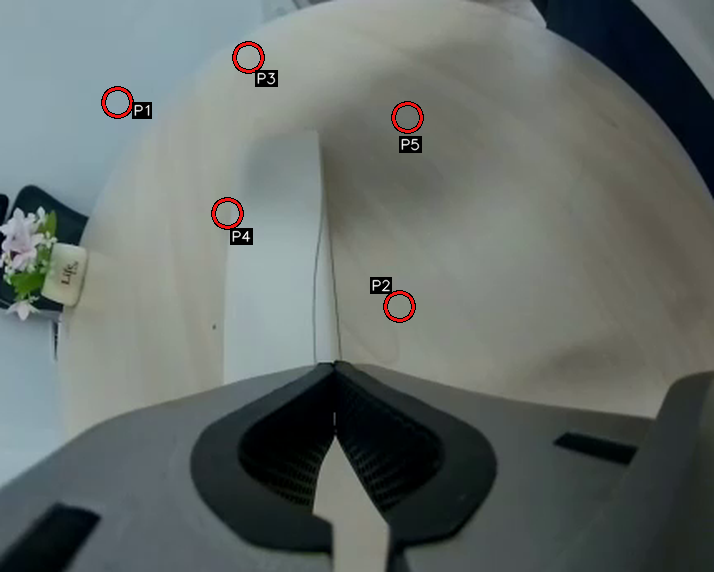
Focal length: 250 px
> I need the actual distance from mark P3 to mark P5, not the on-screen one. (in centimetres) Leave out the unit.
28.9
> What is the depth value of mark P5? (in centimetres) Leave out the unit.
13.4
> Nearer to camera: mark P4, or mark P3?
mark P4
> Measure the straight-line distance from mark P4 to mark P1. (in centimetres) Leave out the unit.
123.7
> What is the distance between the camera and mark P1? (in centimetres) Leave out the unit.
60.5
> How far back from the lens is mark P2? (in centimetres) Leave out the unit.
12.1
